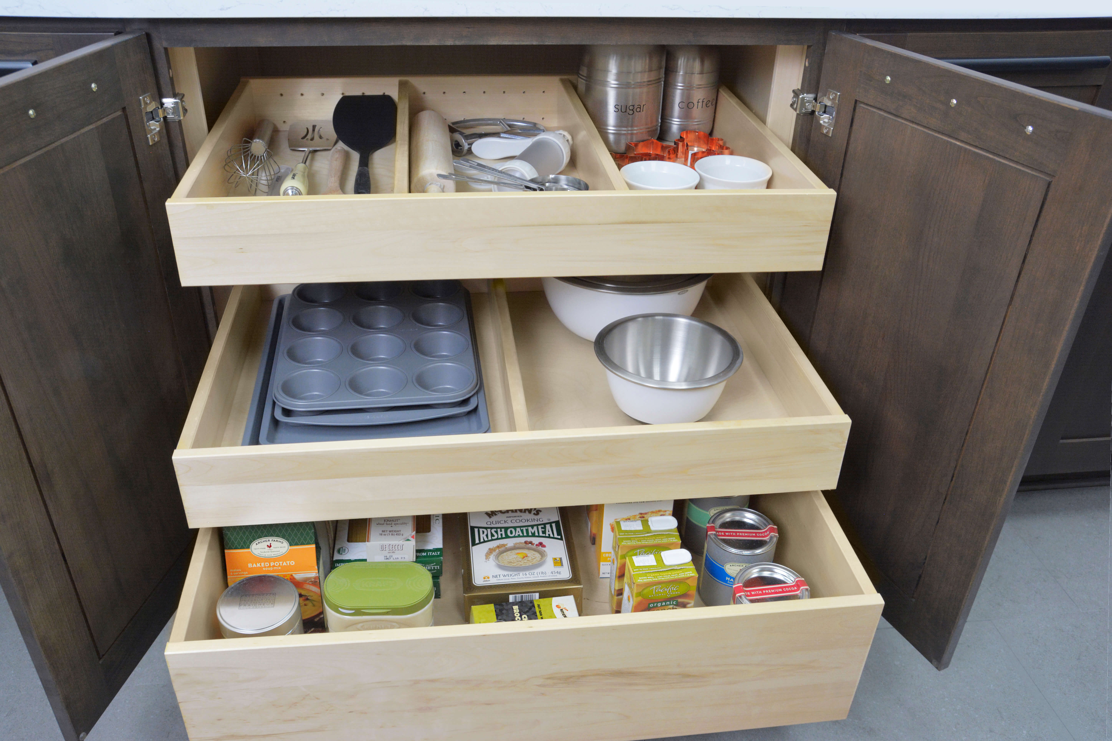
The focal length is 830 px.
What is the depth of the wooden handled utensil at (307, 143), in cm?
139.8
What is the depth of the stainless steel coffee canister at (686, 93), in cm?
140.3
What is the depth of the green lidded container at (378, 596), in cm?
109.0
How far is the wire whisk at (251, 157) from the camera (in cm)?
127.1
